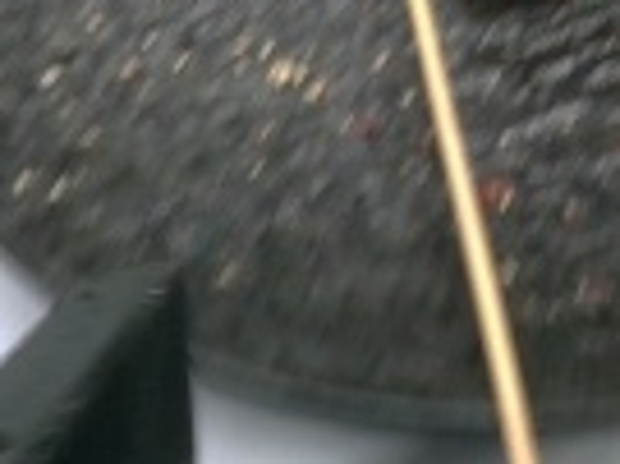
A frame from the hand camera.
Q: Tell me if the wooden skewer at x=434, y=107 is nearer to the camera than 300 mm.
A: Yes.
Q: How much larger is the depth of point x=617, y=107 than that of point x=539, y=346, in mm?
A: 29 mm.
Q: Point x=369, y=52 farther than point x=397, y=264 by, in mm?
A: 26 mm.
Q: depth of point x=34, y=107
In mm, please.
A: 160 mm.
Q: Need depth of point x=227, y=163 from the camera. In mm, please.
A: 158 mm.
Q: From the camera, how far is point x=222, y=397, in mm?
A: 154 mm.
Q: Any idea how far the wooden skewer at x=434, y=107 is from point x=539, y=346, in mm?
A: 49 mm.
